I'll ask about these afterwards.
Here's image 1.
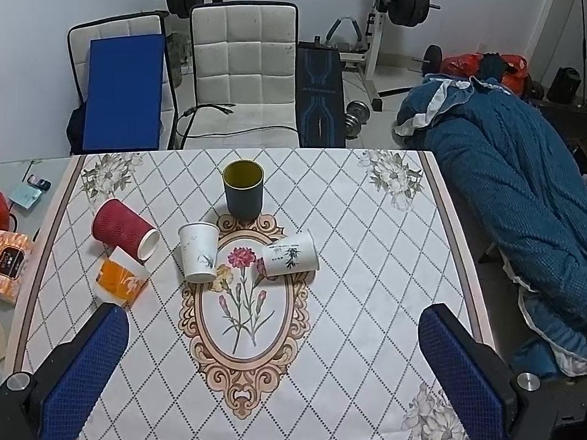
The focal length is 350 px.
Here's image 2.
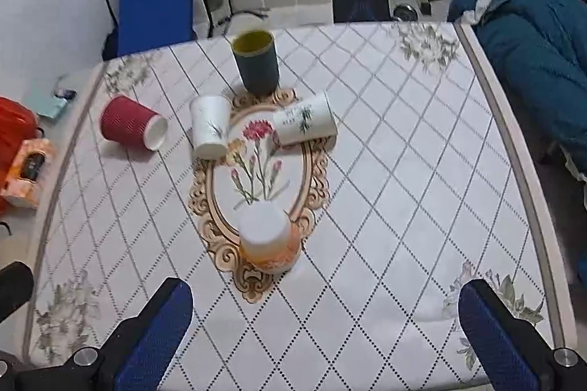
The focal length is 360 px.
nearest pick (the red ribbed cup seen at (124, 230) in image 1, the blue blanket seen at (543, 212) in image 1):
The red ribbed cup.
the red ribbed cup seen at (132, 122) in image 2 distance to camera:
53.0cm.
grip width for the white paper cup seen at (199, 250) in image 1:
6.4cm.
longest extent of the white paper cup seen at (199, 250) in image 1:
10.4cm.
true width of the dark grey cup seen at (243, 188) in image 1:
6.7cm.
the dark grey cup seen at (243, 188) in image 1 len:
12.2cm.
